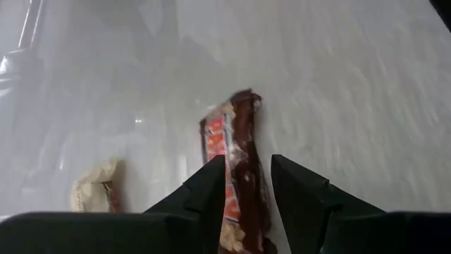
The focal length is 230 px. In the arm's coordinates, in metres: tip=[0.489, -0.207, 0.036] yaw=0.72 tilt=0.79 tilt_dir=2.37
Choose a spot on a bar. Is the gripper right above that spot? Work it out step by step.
Bar: pixel (241, 151)
Spot straight below the gripper: (248, 184)
Offset right in the picture ≈ -0.004 m
Offset up in the picture ≈ 0.022 m
Picture right, in the arm's axes = (cos(yaw), sin(yaw)) = (cos(0.72), sin(0.72)) = (0.752, 0.659)
Picture up, in the arm's axes = (-sin(yaw), cos(yaw)) = (-0.659, 0.752)
Move = offset right × picture right + offset up × picture up = -0.004 × (0.752, 0.659) + 0.022 × (-0.659, 0.752) = (-0.018, 0.014) m
Target = tip + move = (0.489, -0.207) + (-0.018, 0.014) = (0.471, -0.193) m
Distance to move = √((-0.018)² + 0.014²) = 0.023 m
Lined up (within 0.02 m)? 0.023 ≥ 0.02, so no
